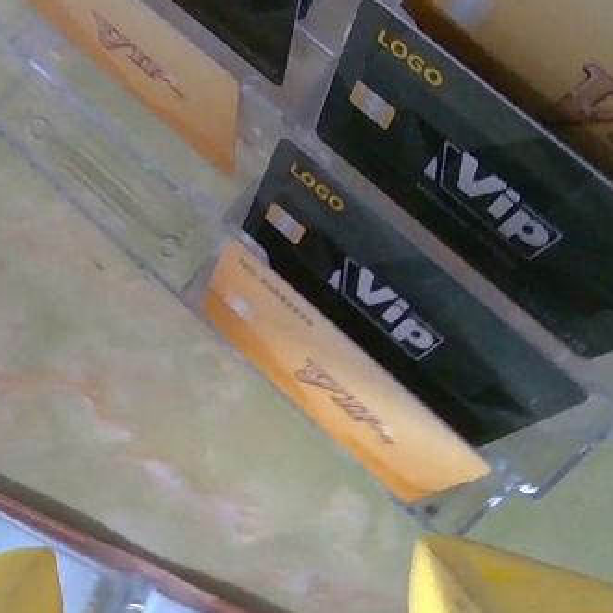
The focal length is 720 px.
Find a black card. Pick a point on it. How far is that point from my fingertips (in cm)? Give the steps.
Where the fingertips would meet: pixel (233, 574), depth ≈ 9.3 cm
Black card: pixel (410, 317), depth ≈ 16.9 cm
Forward = object depth - fingertip depth = 16.9 - 9.3 = 7.6 cm
Right of the fingertips ≈ 4.3 cm
Down from the fingertips ≈ -3.0 cm
Total distance = √(forward² + right² + down²) = √(7.6² + 4.3² + (-3.0)²) = 9.2 cm
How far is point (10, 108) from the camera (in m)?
0.25
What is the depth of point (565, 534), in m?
0.21
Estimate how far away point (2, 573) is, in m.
0.08
